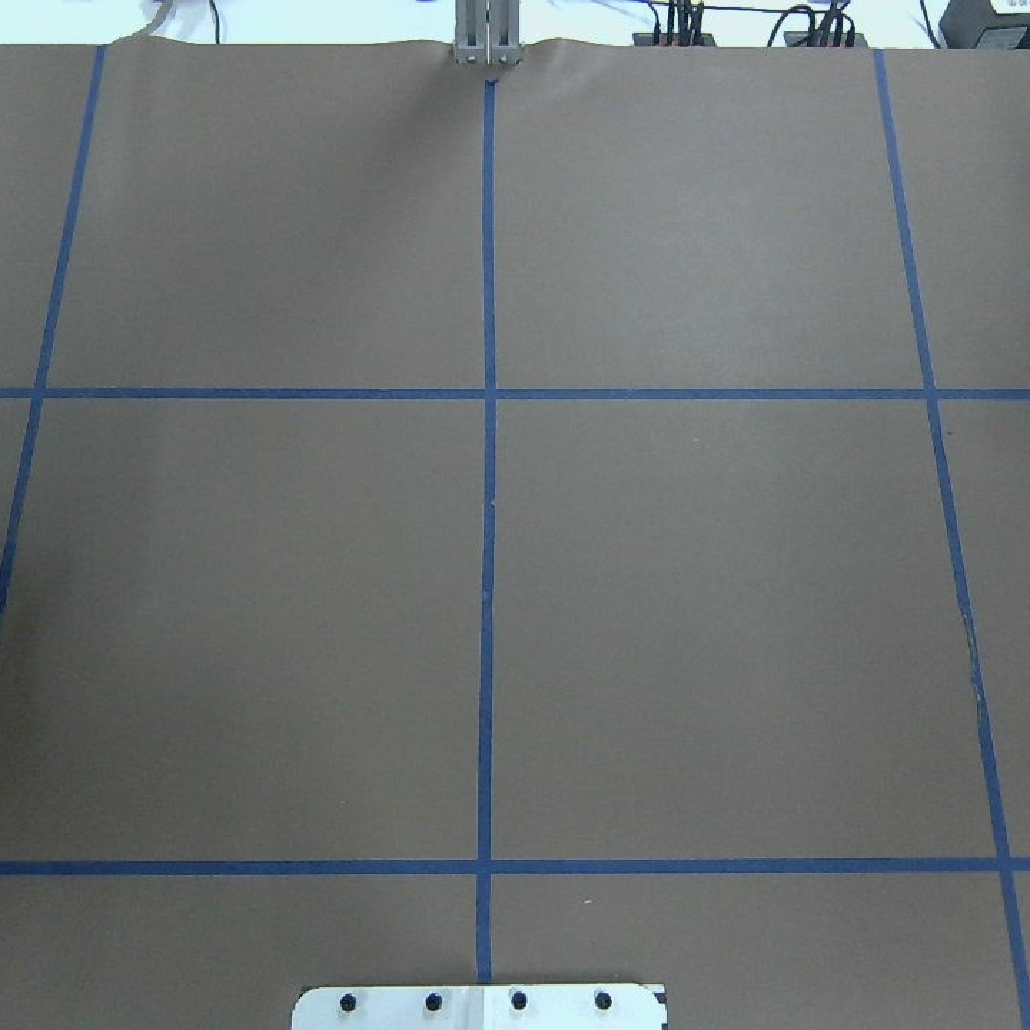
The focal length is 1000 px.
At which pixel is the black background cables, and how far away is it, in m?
(685, 17), 1.131 m
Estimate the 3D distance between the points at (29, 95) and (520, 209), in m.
0.52
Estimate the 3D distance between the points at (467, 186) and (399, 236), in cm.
8.5
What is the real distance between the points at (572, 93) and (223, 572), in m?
0.60
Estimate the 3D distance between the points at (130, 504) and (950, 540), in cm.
70.4
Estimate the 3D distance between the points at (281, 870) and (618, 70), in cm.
82.9
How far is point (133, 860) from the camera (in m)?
0.76
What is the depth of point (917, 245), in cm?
96.5
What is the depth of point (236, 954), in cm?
73.6
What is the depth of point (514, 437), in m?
0.89
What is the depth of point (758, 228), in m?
0.97
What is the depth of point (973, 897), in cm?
75.7
